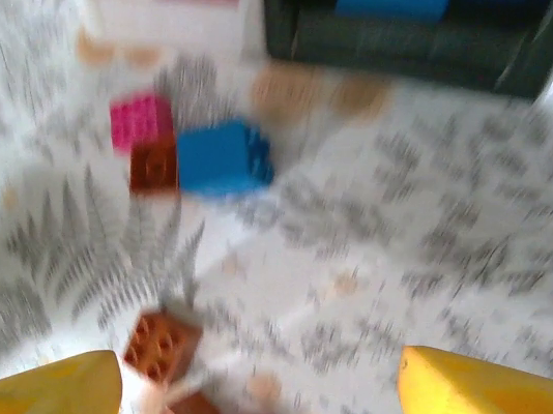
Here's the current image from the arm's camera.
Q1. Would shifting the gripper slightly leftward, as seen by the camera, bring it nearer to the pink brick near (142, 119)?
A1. yes

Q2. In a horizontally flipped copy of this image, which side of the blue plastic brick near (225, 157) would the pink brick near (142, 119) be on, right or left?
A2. right

